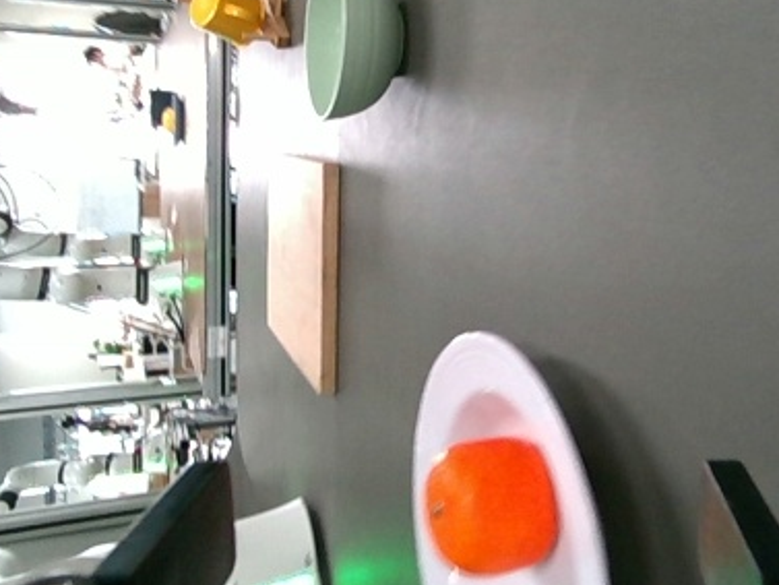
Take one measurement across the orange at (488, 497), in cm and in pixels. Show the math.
Real span: about 6.1 cm
Opposite edges: (479, 442), (501, 570)
Span in the image = sqrt((501 - 479)^2 + (570 - 442)^2) = 130 px
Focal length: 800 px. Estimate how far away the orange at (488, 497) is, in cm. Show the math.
Depth = focal length * real span / span in the image = 800 * 6.1 / 130 = 37.5 cm
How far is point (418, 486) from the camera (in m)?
0.501
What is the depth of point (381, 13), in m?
0.596
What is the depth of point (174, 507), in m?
0.132
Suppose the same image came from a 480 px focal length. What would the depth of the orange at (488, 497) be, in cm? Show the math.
Depth = focal length * real span / span in the image = 480 * 6.1 / 130 = 22.5 cm
